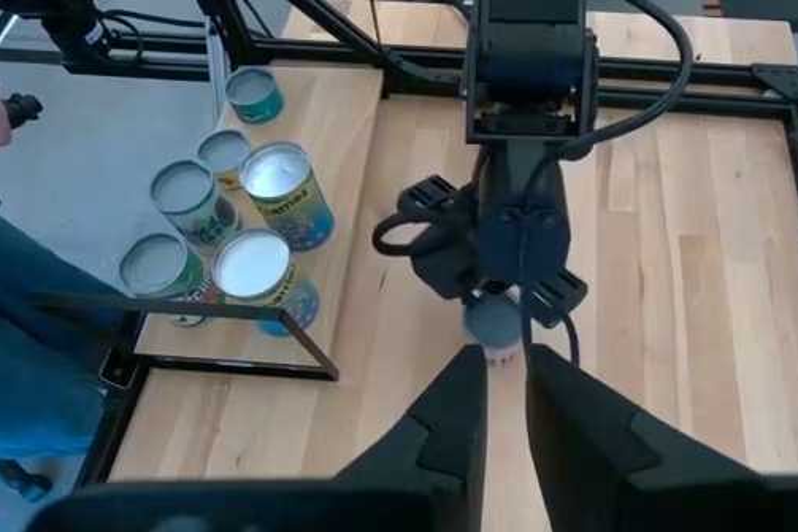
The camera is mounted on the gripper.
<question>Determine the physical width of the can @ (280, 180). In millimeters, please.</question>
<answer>58 millimeters</answer>
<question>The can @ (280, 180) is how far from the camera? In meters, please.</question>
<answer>0.482 meters</answer>
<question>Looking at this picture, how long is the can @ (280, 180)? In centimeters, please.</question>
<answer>11.5 centimeters</answer>
